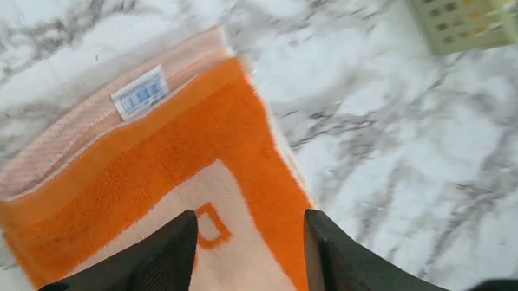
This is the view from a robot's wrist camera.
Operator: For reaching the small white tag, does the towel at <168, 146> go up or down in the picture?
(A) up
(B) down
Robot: A
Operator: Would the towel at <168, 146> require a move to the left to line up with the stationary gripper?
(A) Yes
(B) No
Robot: B
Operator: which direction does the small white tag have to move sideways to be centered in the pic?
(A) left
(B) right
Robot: B
